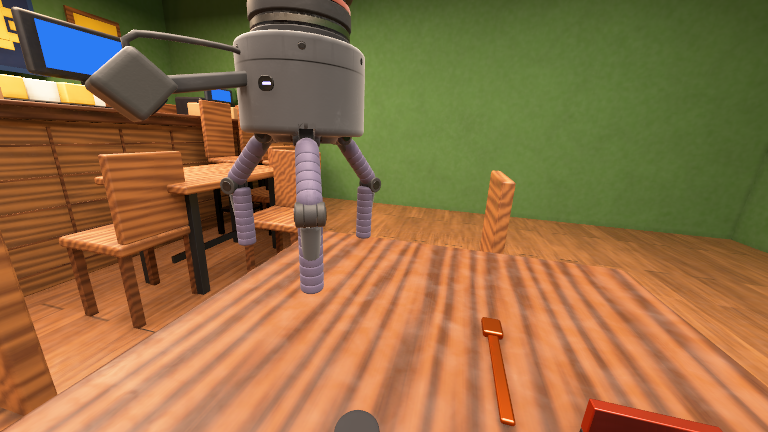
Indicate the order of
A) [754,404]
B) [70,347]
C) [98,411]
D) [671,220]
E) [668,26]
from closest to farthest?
[98,411] → [754,404] → [70,347] → [668,26] → [671,220]

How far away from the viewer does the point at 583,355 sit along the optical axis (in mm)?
461

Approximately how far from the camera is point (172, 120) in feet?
8.20

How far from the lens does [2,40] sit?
3.06 m

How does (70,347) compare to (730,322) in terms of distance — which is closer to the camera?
(70,347)

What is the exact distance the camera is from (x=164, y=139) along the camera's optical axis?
2530mm

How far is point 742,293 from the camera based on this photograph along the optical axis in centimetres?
226.4

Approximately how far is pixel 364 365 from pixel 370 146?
4.25 meters

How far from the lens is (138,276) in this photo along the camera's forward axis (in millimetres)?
2096

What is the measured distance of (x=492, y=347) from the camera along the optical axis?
1.502ft

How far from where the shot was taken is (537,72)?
3670 mm

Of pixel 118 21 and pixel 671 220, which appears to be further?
pixel 118 21

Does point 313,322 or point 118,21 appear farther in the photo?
point 118,21

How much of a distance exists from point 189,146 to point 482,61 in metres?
3.65

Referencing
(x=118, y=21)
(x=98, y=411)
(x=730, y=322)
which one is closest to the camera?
(x=98, y=411)

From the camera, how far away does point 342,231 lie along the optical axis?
325.0 centimetres

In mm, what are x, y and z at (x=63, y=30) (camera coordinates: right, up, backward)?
(-2482, 1437, -2198)

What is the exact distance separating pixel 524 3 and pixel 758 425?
4.47 m

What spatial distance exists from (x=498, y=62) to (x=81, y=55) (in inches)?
168.91

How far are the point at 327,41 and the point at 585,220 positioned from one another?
477.5cm

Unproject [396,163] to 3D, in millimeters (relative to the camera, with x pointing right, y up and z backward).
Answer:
(195, 818, -4424)

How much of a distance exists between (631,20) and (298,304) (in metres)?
4.80

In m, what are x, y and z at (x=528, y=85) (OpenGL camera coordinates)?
(1.900, 1.716, -3.731)
